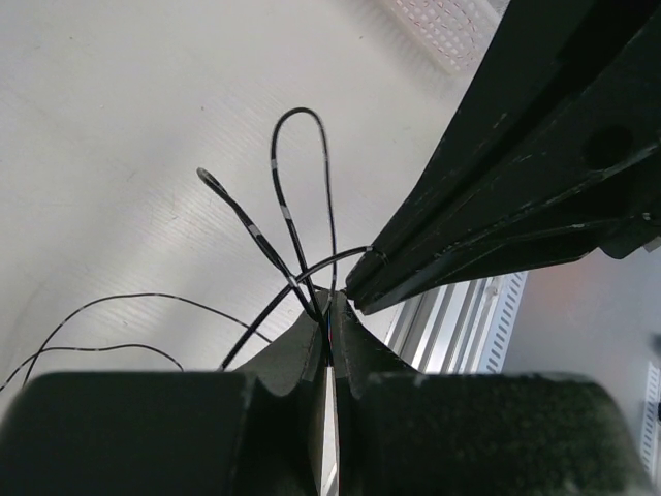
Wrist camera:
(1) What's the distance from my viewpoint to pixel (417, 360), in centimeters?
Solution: 41.9cm
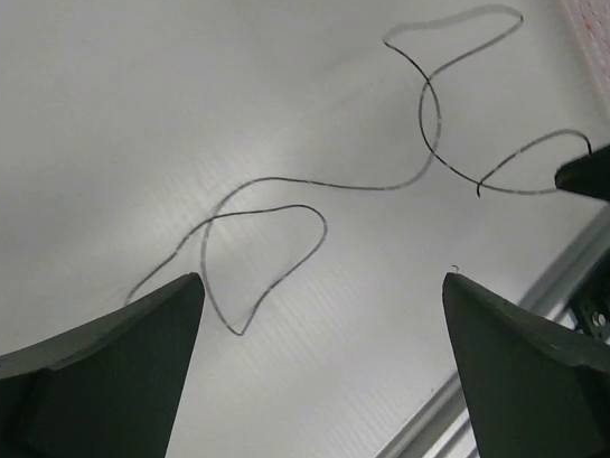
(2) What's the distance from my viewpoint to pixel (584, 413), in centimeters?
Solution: 6.6cm
